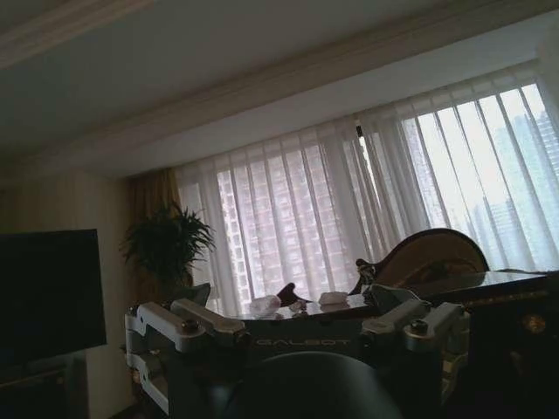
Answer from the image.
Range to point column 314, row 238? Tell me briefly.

3.18 metres, roughly.

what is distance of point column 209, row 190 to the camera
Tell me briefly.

It's roughly 3.55 metres from the lens.

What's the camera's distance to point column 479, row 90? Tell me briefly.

2.98 metres from the camera.

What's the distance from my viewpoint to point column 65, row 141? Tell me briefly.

2.97 metres or so.

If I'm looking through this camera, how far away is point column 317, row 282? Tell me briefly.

The depth is 3.11 metres.

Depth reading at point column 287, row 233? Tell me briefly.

3.25 metres or so.

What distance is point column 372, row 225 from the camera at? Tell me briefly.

3.06 metres.

